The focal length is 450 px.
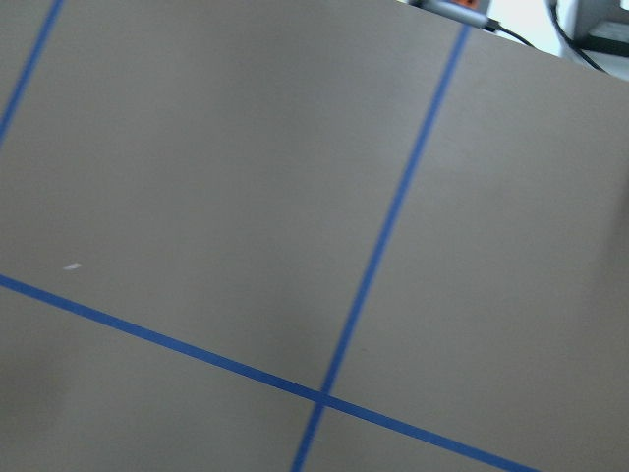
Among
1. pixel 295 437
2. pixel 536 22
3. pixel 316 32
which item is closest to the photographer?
pixel 295 437

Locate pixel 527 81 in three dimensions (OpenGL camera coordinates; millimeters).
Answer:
(211, 153, -453)

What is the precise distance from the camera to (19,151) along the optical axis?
0.444m

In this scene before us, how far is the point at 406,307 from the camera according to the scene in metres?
0.437

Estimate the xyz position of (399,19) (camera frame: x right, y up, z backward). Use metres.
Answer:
(0.084, 0.217, -0.457)

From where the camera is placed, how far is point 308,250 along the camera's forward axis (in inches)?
17.31

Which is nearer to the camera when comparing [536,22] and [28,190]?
[28,190]

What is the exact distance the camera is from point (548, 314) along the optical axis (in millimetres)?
437

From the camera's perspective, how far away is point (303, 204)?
1.452 ft

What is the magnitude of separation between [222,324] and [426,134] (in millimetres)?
271

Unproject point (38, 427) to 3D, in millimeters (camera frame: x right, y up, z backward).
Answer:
(-261, -181, -426)

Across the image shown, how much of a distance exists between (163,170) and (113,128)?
6.5cm

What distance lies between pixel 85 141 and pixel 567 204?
1.560 feet

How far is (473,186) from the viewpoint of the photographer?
445mm

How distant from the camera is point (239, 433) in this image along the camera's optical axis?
0.427 metres

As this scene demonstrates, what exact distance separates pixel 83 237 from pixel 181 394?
0.584 feet

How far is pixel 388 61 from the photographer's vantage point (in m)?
0.454

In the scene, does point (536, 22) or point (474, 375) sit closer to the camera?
point (474, 375)

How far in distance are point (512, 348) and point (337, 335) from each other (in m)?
0.168

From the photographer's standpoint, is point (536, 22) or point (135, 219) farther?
point (536, 22)

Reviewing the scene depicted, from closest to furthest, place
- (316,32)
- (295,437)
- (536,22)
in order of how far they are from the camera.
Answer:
1. (295,437)
2. (316,32)
3. (536,22)

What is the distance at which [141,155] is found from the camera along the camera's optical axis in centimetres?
44.5

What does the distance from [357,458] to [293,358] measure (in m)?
0.111
